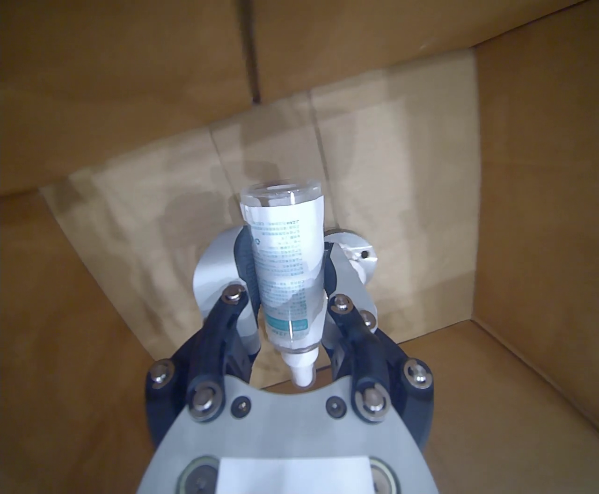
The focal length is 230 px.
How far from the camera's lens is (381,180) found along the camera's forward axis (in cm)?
16.1

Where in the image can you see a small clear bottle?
(280, 211)

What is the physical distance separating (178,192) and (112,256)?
0.071 metres

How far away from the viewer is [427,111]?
5.78 inches

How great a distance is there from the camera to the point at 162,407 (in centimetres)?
6.3

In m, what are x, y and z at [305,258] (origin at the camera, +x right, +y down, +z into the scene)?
(0.007, 0.005, 0.111)

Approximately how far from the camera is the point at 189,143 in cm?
13.8

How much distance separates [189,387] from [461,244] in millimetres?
220

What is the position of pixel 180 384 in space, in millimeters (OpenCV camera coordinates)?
(-35, 43, 69)

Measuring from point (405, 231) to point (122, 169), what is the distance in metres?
0.206

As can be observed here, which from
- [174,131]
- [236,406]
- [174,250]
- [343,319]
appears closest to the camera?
[236,406]

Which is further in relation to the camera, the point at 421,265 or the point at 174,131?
the point at 421,265

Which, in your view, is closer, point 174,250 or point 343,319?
point 343,319

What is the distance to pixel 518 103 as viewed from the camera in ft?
0.403

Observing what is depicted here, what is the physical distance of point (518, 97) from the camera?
12.1cm

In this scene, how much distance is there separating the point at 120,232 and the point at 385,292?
0.214 m

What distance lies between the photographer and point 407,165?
0.521 ft

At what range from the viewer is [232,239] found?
0.111m
